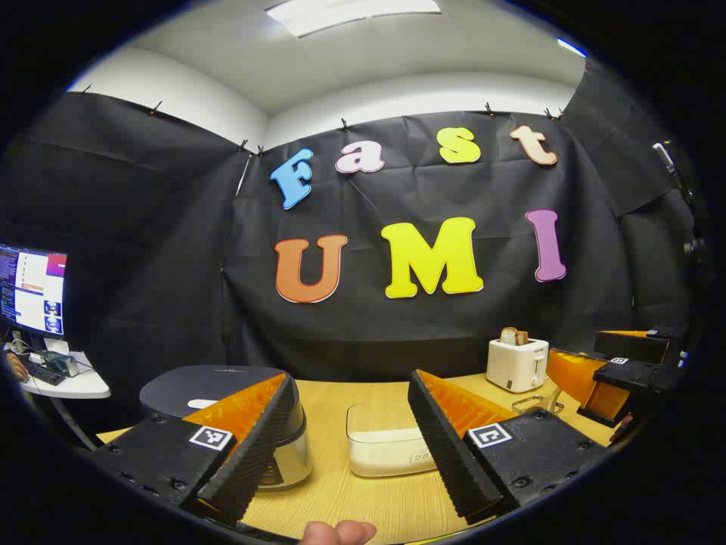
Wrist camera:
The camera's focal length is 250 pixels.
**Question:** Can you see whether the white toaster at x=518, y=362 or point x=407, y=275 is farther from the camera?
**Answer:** point x=407, y=275

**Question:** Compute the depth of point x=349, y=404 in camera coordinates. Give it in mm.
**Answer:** ~583 millimeters

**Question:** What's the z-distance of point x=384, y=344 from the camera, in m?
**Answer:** ~0.770 meters

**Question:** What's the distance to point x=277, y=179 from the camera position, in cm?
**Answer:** ~108.8 centimeters

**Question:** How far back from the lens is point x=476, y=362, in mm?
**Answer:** ~722 millimeters

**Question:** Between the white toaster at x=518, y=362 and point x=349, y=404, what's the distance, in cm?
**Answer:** ~48.7 centimeters

